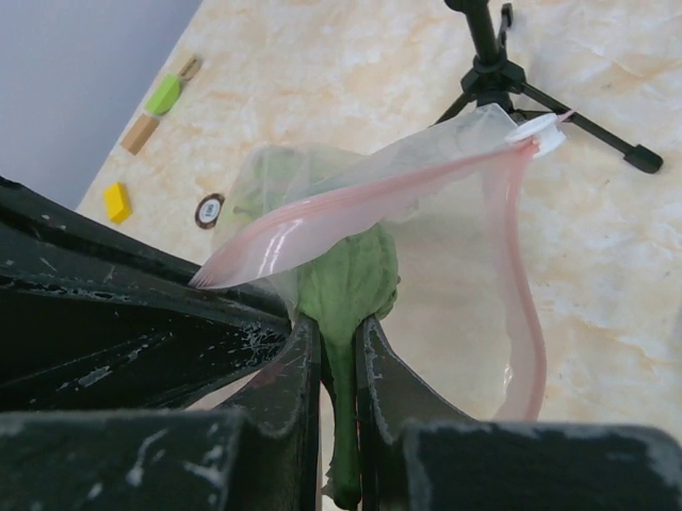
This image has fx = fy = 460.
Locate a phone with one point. I don't see a phone.
What's the depth of the green leafy toy vegetable in this frame in inches? 5.2 inches
